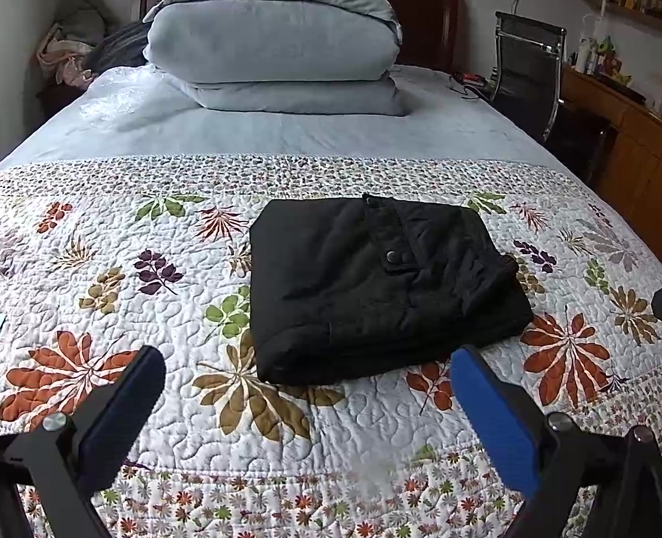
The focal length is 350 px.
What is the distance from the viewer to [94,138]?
72.7 cm

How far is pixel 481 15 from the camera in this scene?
1.656m

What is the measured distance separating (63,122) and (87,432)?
1.197 metres

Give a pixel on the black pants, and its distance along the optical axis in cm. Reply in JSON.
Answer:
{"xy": [379, 290], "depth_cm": 36.6}

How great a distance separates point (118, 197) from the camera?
0.558 meters

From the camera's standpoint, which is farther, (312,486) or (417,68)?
(417,68)

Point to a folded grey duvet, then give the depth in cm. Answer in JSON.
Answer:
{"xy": [271, 40], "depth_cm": 77.0}

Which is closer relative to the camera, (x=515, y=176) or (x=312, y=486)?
(x=312, y=486)

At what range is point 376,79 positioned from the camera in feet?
3.065

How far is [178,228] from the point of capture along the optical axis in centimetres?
52.4

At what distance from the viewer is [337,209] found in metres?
0.434

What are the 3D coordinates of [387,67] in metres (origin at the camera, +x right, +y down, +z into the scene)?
(0.174, -0.589, 0.898)

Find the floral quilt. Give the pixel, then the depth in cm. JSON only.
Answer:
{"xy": [78, 290], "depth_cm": 38.3}

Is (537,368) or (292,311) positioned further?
(537,368)

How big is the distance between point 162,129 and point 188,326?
0.674 m

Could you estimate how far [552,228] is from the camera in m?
0.615

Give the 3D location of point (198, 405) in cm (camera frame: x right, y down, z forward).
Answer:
(-12.8, 13.5, 30.6)

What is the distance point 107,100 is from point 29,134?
97.3cm

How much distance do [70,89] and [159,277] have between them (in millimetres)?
1649

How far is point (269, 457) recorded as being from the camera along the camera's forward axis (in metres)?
0.279
